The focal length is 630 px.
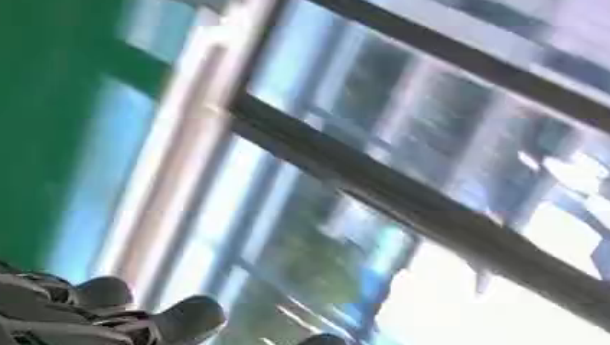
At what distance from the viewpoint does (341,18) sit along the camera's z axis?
2928mm

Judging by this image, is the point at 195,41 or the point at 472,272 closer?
the point at 195,41

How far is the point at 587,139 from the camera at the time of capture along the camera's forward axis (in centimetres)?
271.1

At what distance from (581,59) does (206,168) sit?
1.712 meters

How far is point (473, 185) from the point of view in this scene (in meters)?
2.850

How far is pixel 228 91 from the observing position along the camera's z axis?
3.056m

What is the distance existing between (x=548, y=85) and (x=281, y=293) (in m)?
1.514

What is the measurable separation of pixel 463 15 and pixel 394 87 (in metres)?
0.409

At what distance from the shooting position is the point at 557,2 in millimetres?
2695

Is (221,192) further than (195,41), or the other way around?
(221,192)

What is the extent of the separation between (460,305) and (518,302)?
23.1 cm

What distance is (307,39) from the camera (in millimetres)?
2969

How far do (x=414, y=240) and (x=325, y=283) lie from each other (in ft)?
1.565

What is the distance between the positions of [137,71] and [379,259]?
2301 mm

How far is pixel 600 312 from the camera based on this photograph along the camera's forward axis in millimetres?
2722

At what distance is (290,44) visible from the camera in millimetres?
2991

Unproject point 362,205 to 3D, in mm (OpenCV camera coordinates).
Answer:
(251, 154, 2990)

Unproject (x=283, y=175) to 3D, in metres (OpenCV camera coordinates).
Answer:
(-0.118, 0.014, 3.073)

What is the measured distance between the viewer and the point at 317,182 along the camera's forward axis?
9.957ft

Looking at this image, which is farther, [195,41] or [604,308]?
[604,308]

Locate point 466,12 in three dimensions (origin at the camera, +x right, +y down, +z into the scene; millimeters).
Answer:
(665, -679, 2789)
